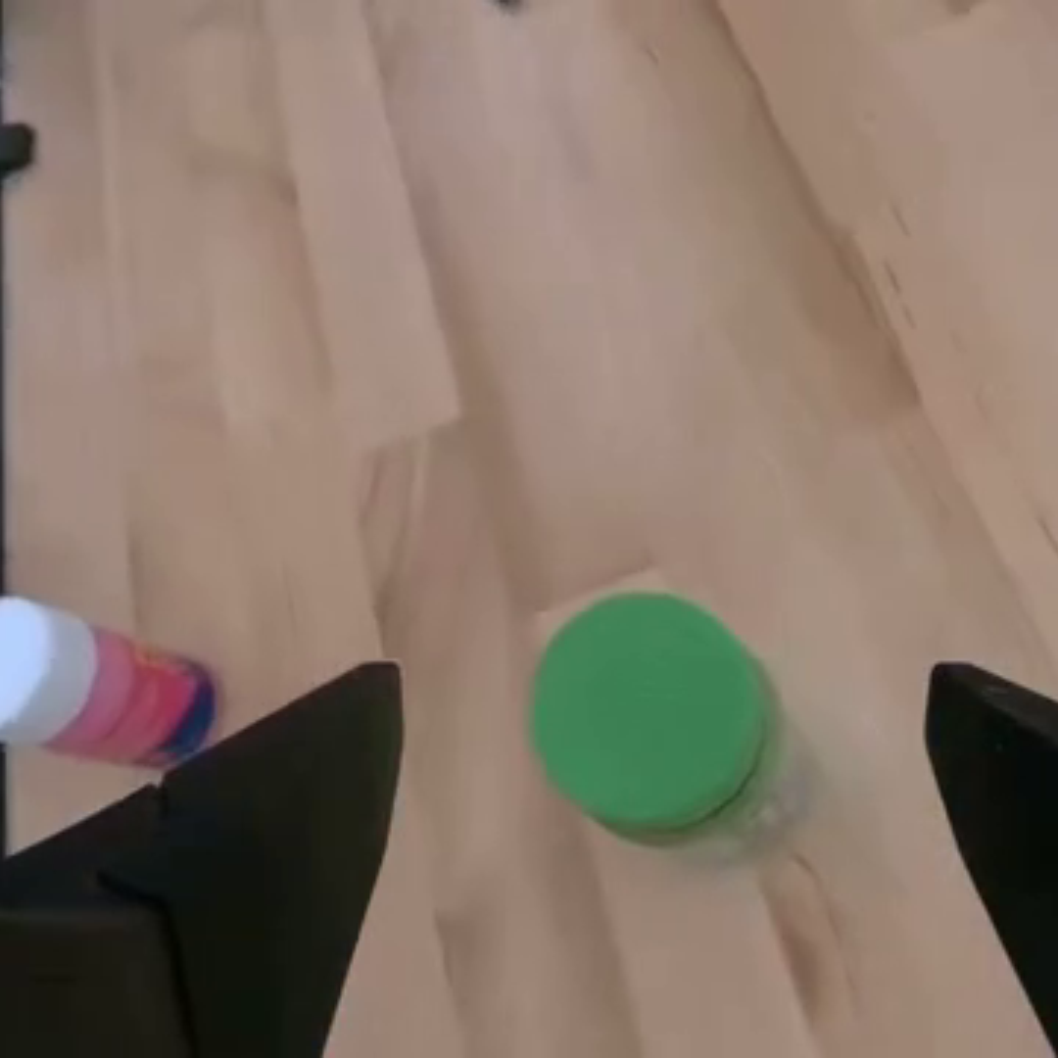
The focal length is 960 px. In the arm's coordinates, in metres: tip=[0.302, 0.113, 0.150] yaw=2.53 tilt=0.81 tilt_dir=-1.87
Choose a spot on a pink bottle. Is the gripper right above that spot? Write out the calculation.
Pink bottle: at (54, 686)
Spot straight below the gripper: (776, 797)
Offset right in the image: about -0.187 m
Offset up in the image: about 0.037 m
Image right, in the arm's axes = (cos(yaw), sin(yaw)) = (cos(2.53), sin(2.53)) = (-0.819, 0.574)
Image up, in the arm's axes = (-sin(yaw), cos(yaw)) = (-0.574, -0.819)
Move = offset right * image right + offset up * image up = -0.187 * (-0.819, 0.574) + 0.037 * (-0.574, -0.819) = (0.132, -0.138) m
Target = tip + move = (0.302, 0.113) + (0.132, -0.138) = (0.434, -0.025) m
Length of the move = sqrt(0.132^2 + (-0.138)^2) = 0.191 m
Lined up (within 0.02 m)? 0.191 >= 0.02, so no
